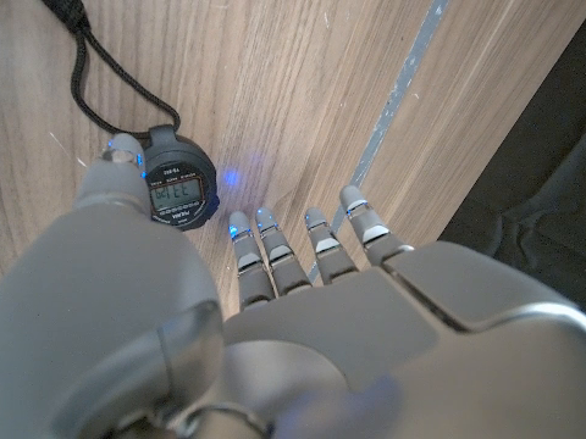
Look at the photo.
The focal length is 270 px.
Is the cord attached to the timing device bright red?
No, the cord is black.

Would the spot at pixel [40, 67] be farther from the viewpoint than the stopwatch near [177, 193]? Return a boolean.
false

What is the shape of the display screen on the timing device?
Roughly rectangular

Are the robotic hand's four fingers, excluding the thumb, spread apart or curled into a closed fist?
The four fingers are extended and not curled into a closed fist.

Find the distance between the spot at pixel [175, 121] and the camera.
16.6 cm

